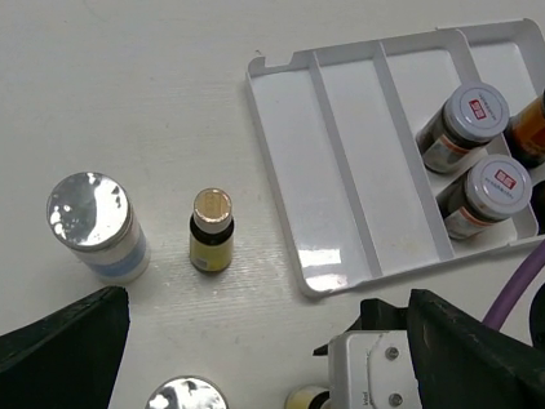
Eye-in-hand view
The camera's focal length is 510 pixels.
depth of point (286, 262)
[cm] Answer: 52.6 cm
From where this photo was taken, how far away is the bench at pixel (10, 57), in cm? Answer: 56.1 cm
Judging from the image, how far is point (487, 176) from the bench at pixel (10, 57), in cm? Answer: 50.9 cm
